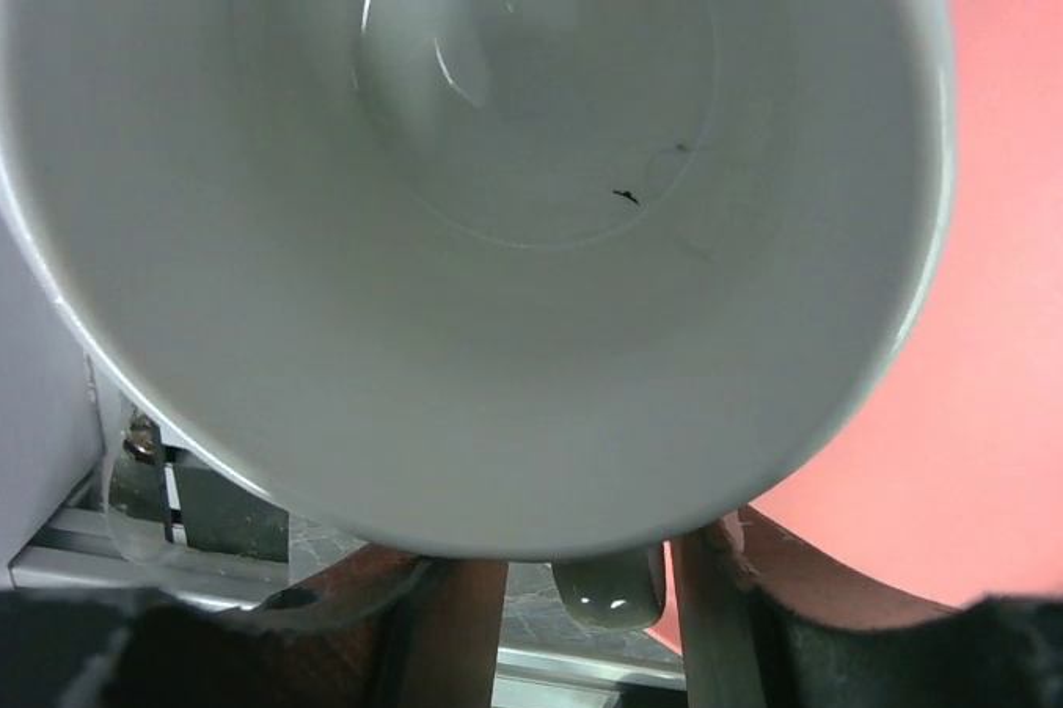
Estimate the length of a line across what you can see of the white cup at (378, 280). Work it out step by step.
Real size ≈ 9.5 cm
Endpoints: (44, 280), (928, 280)
Size in pixels = 928 - 44 = 884 px
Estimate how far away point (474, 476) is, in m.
0.09
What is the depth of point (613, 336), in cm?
10.3
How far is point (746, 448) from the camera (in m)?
0.08
